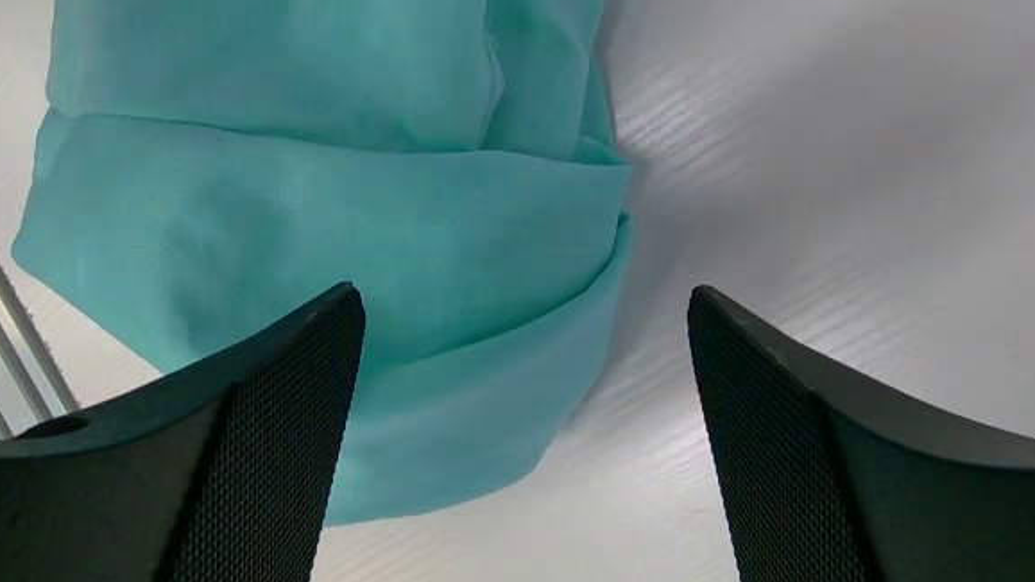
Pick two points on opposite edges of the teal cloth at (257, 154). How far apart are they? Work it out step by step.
Physical size: about 17.4 cm
Opposite edges: (36, 154), (616, 154)
Size in the image = 616 - 36 = 580 px
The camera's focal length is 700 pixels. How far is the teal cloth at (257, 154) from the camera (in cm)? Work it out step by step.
Distance = focal length * physical size / size in the image = 700 * 17.4 / 580 = 21.0 cm
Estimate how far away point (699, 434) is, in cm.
24.8
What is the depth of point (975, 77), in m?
0.21
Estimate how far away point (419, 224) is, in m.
0.18
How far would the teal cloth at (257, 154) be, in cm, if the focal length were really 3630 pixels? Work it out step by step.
Distance = focal length * physical size / size in the image = 3630 * 17.4 / 580 = 108.9 cm
